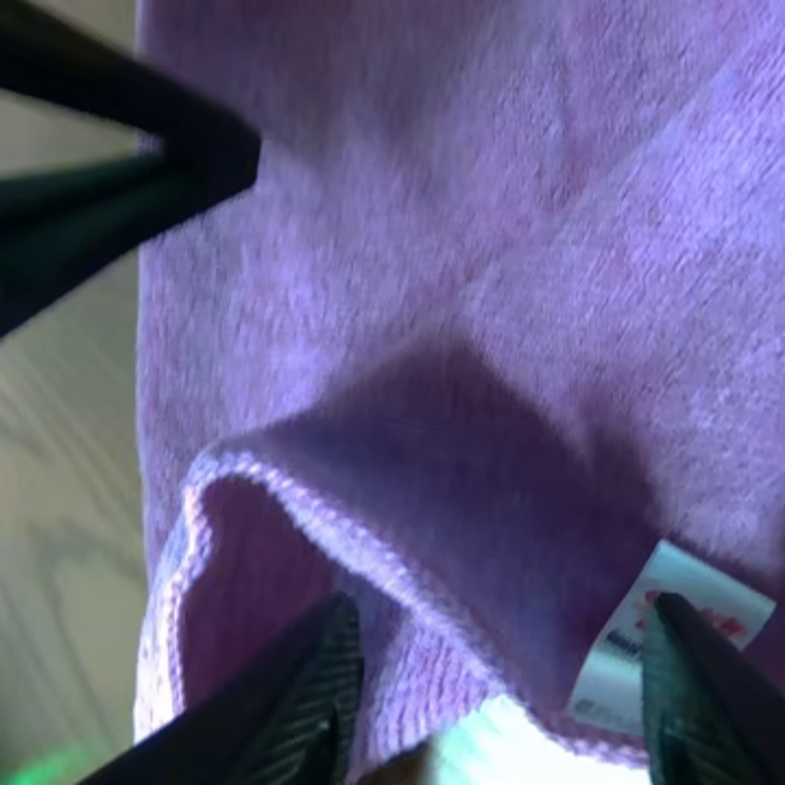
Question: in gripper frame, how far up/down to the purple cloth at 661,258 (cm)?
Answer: 4.5 cm up

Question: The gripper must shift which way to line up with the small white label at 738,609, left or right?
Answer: right

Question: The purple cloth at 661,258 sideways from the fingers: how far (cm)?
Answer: 2.4 cm to the right

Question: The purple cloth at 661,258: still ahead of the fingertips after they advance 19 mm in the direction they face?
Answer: yes

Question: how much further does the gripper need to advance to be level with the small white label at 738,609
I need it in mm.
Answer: 17 mm

